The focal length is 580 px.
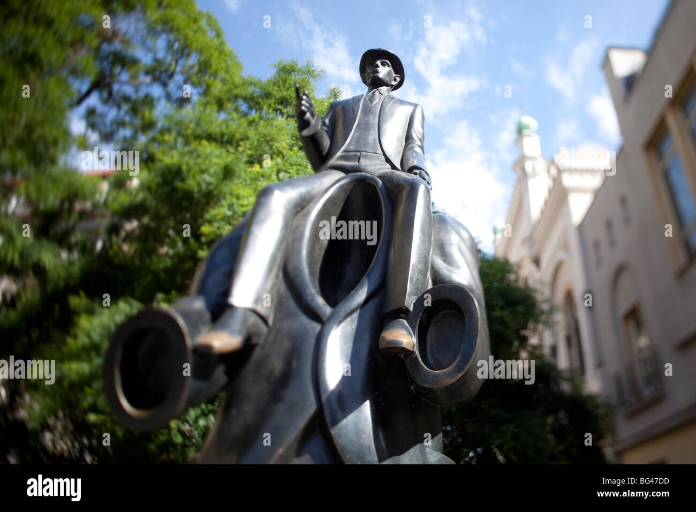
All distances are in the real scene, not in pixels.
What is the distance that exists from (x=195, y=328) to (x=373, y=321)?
1.05 meters

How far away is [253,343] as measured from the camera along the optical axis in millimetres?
3080

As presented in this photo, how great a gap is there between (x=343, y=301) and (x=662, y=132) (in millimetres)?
16219

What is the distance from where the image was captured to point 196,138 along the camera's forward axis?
44.7 ft

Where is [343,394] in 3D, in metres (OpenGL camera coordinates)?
(-0.02, -0.73, -3.05)

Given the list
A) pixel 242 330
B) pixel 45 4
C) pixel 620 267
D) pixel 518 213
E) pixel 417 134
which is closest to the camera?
pixel 242 330

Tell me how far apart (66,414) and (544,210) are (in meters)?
27.3

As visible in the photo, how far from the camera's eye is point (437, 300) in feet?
11.0

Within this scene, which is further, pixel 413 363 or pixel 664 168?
pixel 664 168

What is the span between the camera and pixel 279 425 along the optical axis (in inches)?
115

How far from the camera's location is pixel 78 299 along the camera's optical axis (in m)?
10.9

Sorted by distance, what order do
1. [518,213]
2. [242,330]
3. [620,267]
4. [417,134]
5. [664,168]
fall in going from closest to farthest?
1. [242,330]
2. [417,134]
3. [664,168]
4. [620,267]
5. [518,213]

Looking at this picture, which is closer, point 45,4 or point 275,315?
point 275,315

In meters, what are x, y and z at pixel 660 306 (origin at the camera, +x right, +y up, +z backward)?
(9.02, -1.45, -16.80)

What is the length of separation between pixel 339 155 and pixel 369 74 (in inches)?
40.7

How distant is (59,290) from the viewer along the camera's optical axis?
11.5 m

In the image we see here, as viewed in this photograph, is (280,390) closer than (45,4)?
Yes

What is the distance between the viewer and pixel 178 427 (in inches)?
382

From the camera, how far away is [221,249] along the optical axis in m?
3.42

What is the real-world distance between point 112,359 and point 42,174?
971 cm

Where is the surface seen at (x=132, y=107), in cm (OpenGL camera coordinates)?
(-522, 359, -1409)

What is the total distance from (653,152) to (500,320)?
704cm

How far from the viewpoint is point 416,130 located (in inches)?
179
